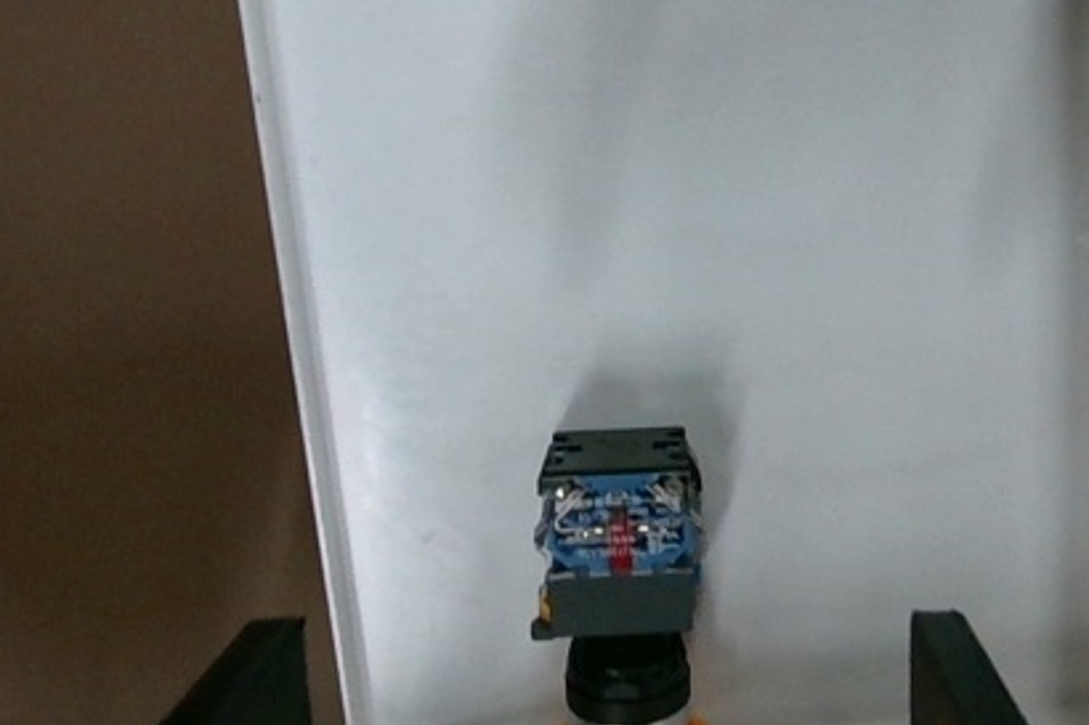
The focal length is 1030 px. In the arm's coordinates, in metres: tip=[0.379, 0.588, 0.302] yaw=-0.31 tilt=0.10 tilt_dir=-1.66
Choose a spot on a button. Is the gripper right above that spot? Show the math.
Button: at (617, 588)
Going straight down, the gripper lands at: (616, 477)
Offset right in the image: about 0.000 m
Offset up in the image: about -0.022 m
Image right, in the arm's axes = (cos(yaw), sin(yaw)) = (cos(-0.31), sin(-0.31)) = (0.952, -0.305)
Image up, in the arm's axes = (-sin(yaw), cos(yaw)) = (0.305, 0.952)
Move = offset right * image right + offset up * image up = 0.000 * (0.952, -0.305) + (-0.022) * (0.305, 0.952) = (-0.007, -0.021) m
Target = tip + move = (0.379, 0.588) + (-0.007, -0.021) = (0.372, 0.567) m
Distance to move = sqrt((-0.007)^2 + (-0.021)^2) = 0.022 m
Lined up (within 0.02 m)? 0.022 >= 0.02, so no
